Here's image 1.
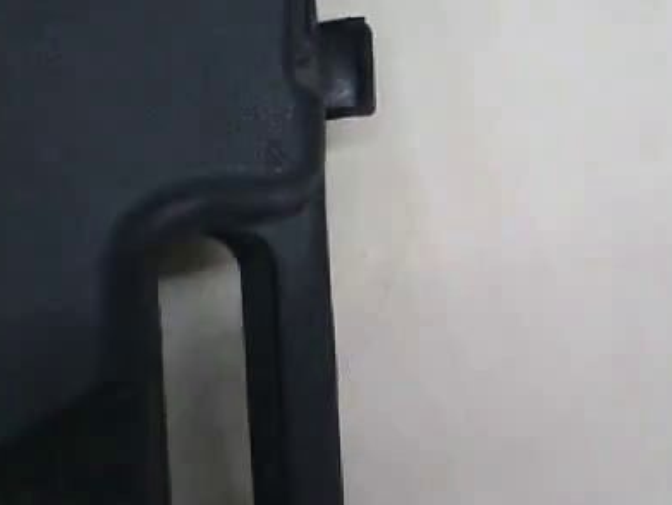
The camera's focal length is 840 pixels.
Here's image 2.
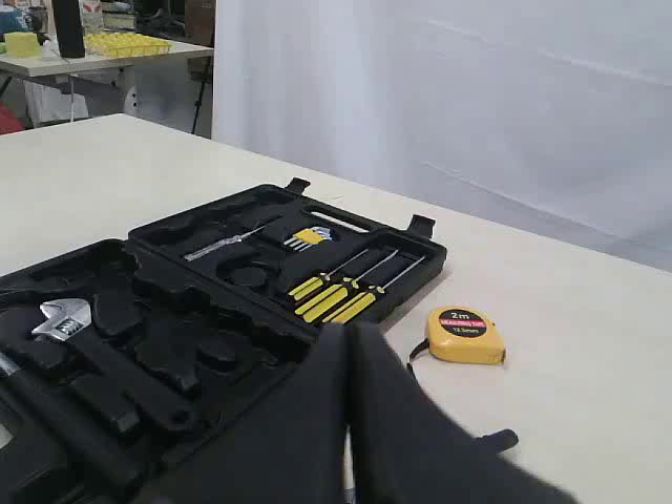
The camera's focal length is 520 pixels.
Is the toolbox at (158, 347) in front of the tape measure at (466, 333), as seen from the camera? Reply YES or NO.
YES

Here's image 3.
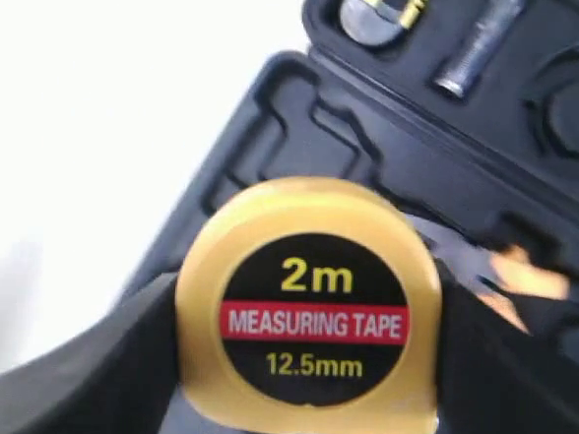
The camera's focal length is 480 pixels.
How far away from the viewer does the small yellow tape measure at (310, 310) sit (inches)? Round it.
4 inches

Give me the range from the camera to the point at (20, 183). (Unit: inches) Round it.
12 inches

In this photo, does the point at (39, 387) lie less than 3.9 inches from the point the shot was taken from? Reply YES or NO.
YES

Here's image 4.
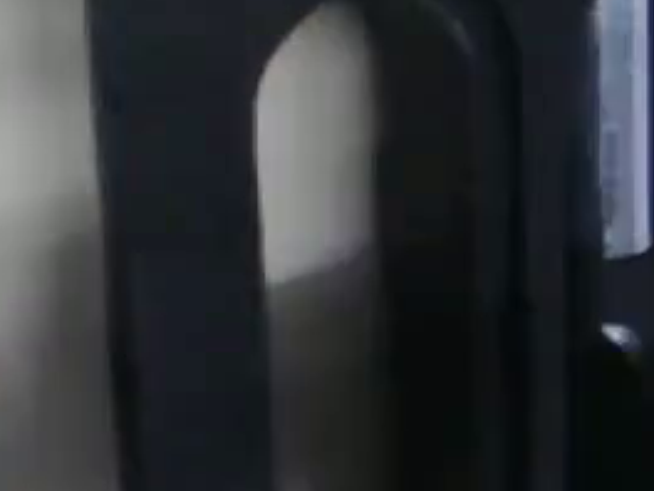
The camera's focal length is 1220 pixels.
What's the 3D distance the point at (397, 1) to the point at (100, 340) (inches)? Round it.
2 inches

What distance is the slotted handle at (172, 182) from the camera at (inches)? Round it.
4 inches

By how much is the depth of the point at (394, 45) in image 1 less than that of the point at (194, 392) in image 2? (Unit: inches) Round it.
3 inches

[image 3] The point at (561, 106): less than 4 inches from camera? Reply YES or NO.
NO

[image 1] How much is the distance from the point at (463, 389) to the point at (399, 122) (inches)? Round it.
4 inches

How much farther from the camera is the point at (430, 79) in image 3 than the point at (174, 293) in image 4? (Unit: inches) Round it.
4 inches

